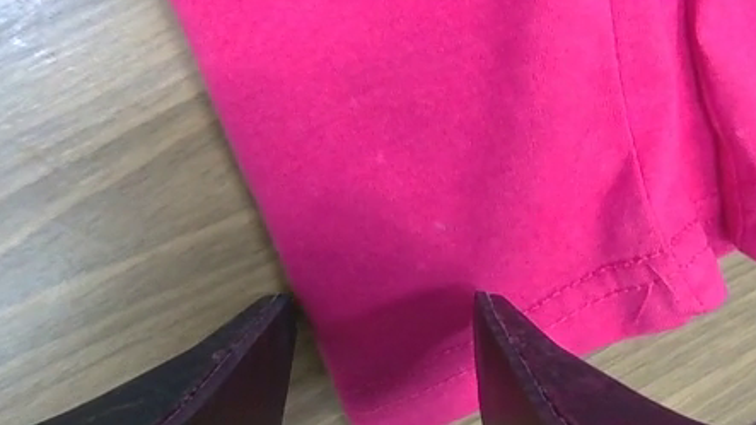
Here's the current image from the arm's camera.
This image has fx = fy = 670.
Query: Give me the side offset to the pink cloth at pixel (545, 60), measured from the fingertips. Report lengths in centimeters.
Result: right 3.6 cm
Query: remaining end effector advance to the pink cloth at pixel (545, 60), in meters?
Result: 0.039 m
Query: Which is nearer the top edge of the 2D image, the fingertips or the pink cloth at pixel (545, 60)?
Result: the pink cloth at pixel (545, 60)
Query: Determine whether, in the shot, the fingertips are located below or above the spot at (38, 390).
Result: above
